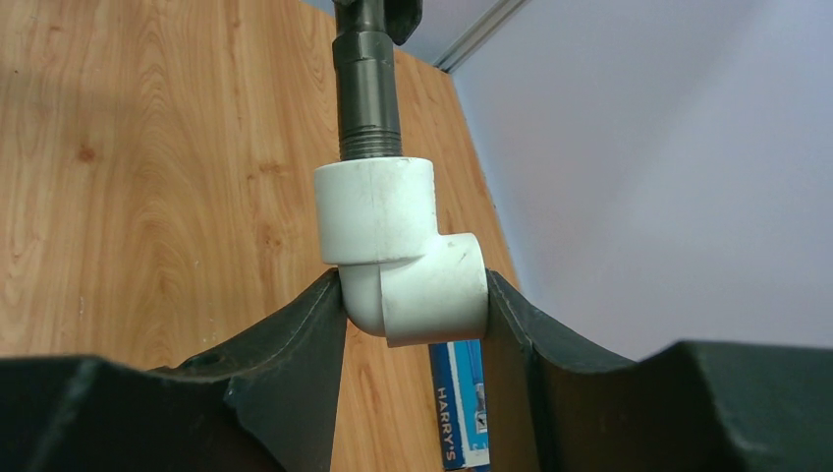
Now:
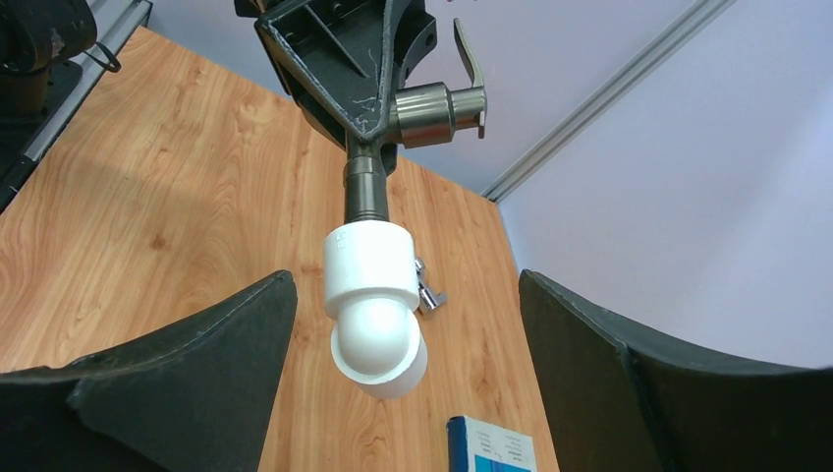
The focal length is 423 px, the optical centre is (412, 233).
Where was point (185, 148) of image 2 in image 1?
[83, 26]
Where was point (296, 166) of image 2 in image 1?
[229, 43]
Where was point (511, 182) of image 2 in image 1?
[465, 50]
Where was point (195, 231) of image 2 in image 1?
[128, 135]
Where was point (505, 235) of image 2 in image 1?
[460, 110]
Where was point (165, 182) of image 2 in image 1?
[71, 74]
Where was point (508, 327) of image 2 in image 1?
[469, 207]
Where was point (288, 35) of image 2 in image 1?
moved
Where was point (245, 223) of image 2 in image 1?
[185, 120]
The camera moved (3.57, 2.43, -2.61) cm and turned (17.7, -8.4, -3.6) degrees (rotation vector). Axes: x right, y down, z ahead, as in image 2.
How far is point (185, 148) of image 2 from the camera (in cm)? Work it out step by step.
In image 1: (83, 26)
Lens distortion: small
With the camera's turn undone = (83, 26) rotated by (-17.7, 8.4, 3.6) degrees = (204, 167)
Shift in x = 204 - 185 = 19 px
Pixels from centre = 204 - 412 = -208 px
Depth = (focal length × move right - pixels from centre × move ahead) / shift = (423 × 3.57 - (-208) × (-2.61)) / 19 = (1510.11 - 542.88) / 19 = 967.23 / 19 = 50.9 cm
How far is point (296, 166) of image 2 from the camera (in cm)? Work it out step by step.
In image 1: (229, 43)
Lens distortion: small
With the camera's turn undone = (229, 43) rotated by (-17.7, 8.4, 3.6) degrees = (317, 182)
Shift in x = 317 - 296 = 21 px
Pixels from centre = 317 - 412 = -95 px
Depth = (focal length × move right - pixels from centre × move ahead) / shift = (423 × 3.57 - (-95) × (-2.61)) / 21 = (1510.11 - 247.95) / 21 = 1262.16 / 21 = 60.1 cm
